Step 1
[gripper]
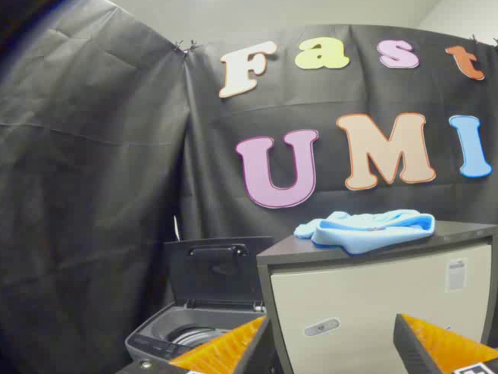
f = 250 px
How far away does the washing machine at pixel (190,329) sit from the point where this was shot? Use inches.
23.3
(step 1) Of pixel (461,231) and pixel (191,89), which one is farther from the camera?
pixel (191,89)
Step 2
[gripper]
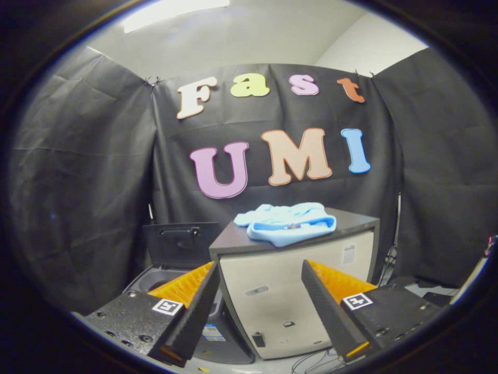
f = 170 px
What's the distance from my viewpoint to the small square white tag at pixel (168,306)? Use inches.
2.3
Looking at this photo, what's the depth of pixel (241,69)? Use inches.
33.6
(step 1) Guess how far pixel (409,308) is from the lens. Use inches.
10.7
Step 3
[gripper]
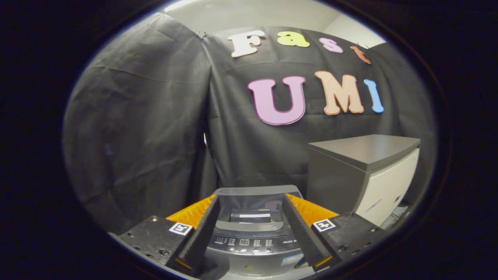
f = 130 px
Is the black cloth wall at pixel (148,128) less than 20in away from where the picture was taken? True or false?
True.
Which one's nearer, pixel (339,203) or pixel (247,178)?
pixel (339,203)
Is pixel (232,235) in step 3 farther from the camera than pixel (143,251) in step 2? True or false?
False.
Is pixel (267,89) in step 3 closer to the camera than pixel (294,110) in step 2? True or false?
True.
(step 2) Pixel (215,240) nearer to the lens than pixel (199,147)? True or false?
True.
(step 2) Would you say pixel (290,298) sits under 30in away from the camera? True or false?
True.
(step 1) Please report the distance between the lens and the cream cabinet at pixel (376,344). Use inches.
11.0
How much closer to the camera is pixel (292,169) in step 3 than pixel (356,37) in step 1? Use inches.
8.5
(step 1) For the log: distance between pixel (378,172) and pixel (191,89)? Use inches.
35.0
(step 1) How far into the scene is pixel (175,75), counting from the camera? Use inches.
39.5
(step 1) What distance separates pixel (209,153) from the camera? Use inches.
38.3
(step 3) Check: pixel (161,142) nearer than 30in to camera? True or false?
True.
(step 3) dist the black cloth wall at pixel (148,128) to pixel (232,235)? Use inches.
18.1
